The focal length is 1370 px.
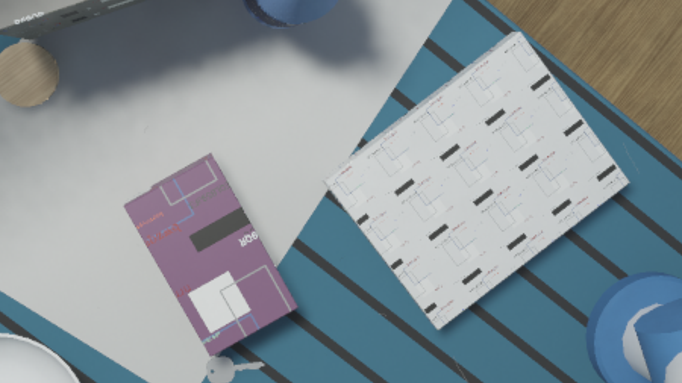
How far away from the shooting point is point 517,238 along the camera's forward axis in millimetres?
1330

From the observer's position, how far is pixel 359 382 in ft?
4.46

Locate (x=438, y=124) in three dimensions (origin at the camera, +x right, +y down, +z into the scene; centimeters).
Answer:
(9.3, -6.3, 131.0)

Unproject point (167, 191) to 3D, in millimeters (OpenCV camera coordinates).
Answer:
(-160, 0, 1257)

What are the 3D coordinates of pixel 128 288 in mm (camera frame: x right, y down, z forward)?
(-206, 94, 1319)

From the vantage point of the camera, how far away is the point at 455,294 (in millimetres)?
1327

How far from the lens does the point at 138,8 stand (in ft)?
4.25

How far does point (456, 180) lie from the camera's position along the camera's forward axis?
1.32m

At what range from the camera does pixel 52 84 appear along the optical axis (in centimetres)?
127.0

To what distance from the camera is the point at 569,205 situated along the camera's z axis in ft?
4.38

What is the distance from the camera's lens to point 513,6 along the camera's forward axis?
7.388 feet

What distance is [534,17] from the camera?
88.89 inches
